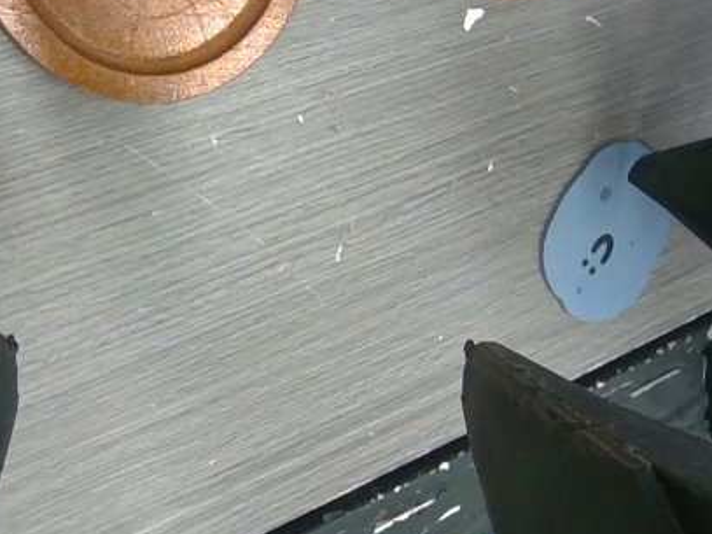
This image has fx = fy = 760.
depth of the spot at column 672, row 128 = 15.2 inches
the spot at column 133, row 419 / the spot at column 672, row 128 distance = 11.3 inches
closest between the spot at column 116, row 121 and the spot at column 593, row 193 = the spot at column 116, row 121
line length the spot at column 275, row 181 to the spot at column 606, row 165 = 6.7 inches
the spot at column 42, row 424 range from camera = 10.2 inches
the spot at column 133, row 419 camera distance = 11.0 inches
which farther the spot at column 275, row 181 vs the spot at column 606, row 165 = the spot at column 606, row 165
